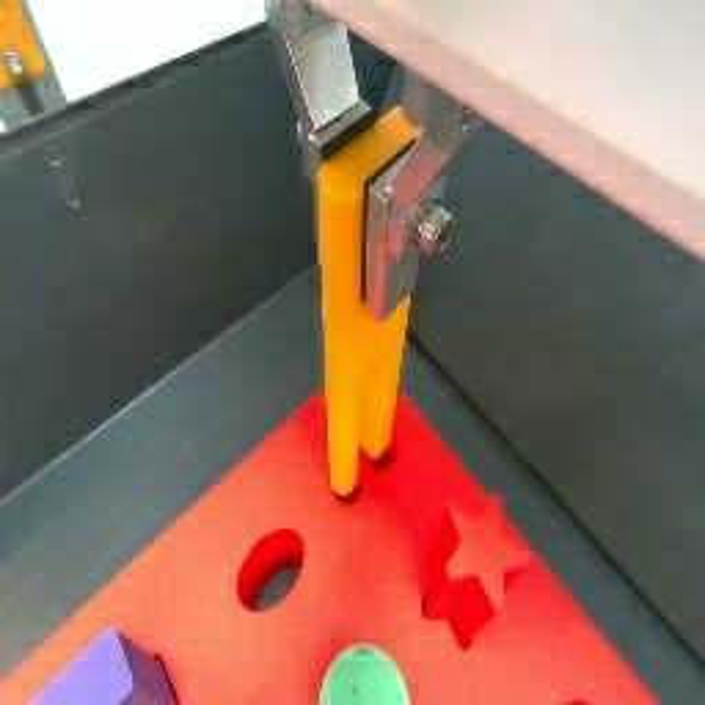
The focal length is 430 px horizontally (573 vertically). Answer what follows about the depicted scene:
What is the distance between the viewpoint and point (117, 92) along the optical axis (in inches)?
10.15

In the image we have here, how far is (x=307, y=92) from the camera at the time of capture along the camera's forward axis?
4.74 inches

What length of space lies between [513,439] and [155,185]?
27.8cm

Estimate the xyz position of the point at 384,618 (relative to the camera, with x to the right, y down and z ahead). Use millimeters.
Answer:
(19, 98, 209)

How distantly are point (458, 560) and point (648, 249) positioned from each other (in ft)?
0.642

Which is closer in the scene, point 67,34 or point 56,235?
point 56,235

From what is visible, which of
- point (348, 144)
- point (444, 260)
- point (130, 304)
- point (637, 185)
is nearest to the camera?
point (637, 185)

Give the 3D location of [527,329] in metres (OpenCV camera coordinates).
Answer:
(0.128, -0.012, 0.299)

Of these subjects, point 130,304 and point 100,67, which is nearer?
point 130,304

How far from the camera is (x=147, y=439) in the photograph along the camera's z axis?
1.012 feet

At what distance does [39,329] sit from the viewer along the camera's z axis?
26.7 centimetres

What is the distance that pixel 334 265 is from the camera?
140 mm

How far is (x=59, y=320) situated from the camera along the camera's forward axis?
0.273 meters

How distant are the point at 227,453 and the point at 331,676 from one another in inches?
6.82

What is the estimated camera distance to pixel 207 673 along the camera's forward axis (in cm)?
19.7

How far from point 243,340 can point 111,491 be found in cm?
12.5

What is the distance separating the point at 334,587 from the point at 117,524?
6.20 inches

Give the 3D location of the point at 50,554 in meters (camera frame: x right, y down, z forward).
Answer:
(-0.186, 0.097, 0.270)

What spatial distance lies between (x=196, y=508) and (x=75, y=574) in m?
0.099

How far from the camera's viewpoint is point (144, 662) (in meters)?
0.175

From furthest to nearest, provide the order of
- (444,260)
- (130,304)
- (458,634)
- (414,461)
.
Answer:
(444,260)
(130,304)
(414,461)
(458,634)

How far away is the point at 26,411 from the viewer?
0.909 feet

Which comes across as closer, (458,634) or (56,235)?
(458,634)
